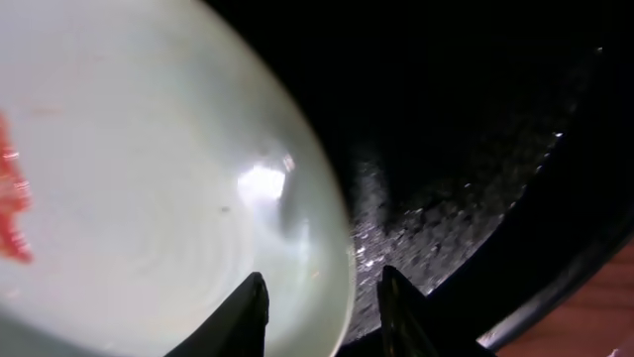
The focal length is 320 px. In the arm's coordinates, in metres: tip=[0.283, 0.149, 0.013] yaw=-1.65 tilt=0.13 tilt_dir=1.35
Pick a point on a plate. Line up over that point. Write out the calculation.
Plate: at (185, 198)
Where the gripper would land: (322, 246)
Gap right in the image ≈ -0.049 m
Gap up in the image ≈ 0.016 m
Image right, in the arm's axes = (cos(yaw), sin(yaw)) = (cos(-1.65), sin(-1.65)) = (-0.079, -0.997)
Image up, in the arm's axes = (-sin(yaw), cos(yaw)) = (0.997, -0.079)
Move = gap right × image right + gap up × image up = -0.049 × (-0.079, -0.997) + 0.016 × (0.997, -0.079) = (0.020, 0.048) m
New position = tip + move = (0.283, 0.149) + (0.020, 0.048) = (0.303, 0.197) m
Length of the move = √(0.020² + 0.048²) = 0.052 m
Lined up before moving (within 0.02 m)? 0.052 ≥ 0.02, so no
